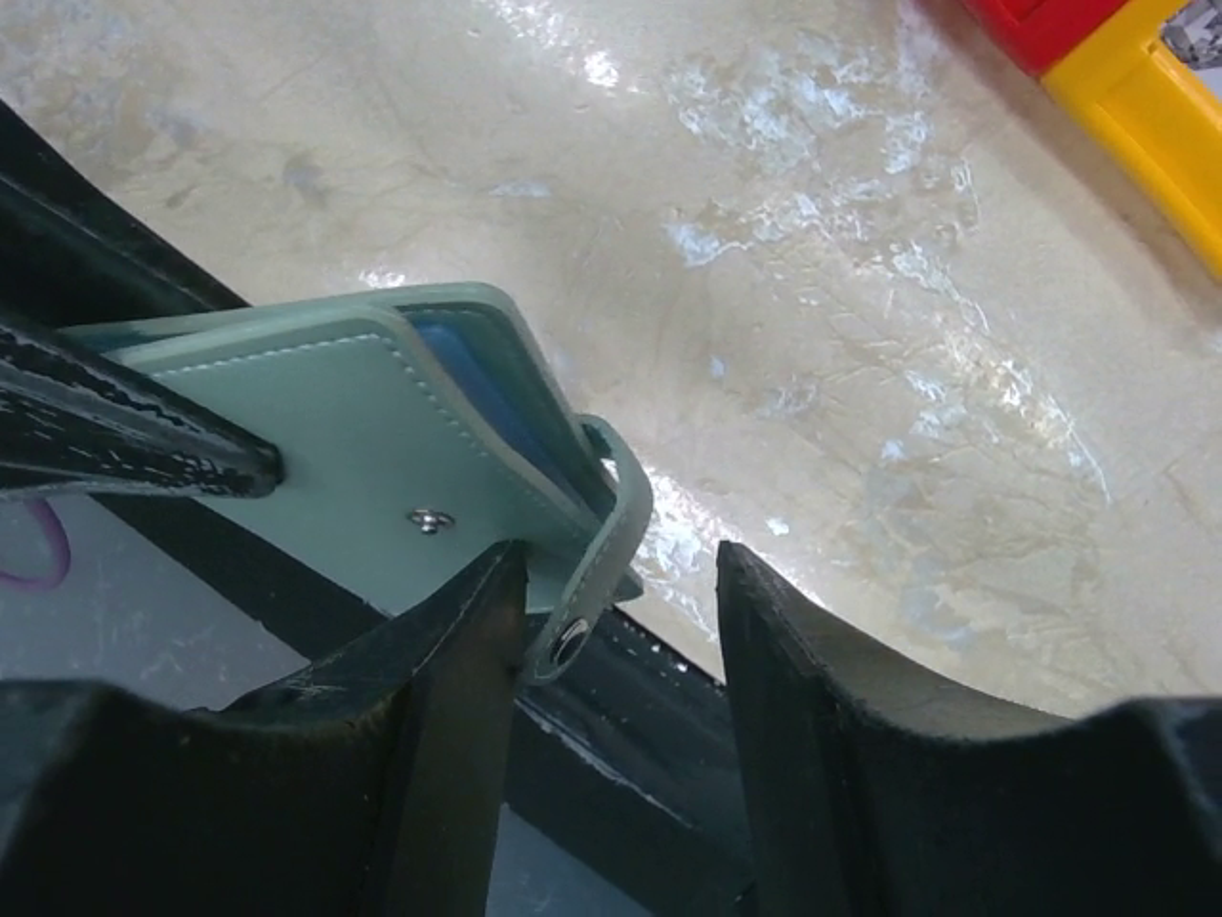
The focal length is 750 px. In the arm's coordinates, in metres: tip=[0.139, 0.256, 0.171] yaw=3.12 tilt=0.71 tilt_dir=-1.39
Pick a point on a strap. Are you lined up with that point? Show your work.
Strap: at (587, 593)
Spot straight below the gripper: (619, 560)
Gap right in the image ≈ -0.003 m
Gap up in the image ≈ -0.002 m
Image right, in the arm's axes = (cos(yaw), sin(yaw)) = (cos(3.12), sin(3.12)) = (-1.000, 0.022)
Image up, in the arm's axes = (-sin(yaw), cos(yaw)) = (-0.022, -1.000)
Move = gap right * image right + gap up * image up = -0.003 * (-1.000, 0.022) + (-0.002) * (-0.022, -1.000) = (0.003, 0.002) m
Goal = tip + move = (0.139, 0.256) + (0.003, 0.002) = (0.142, 0.258) m
Length of the move = sqrt(0.003^2 + 0.002^2) = 0.004 m
Lined up (within 0.02 m)? 0.004 < 0.02, so yes
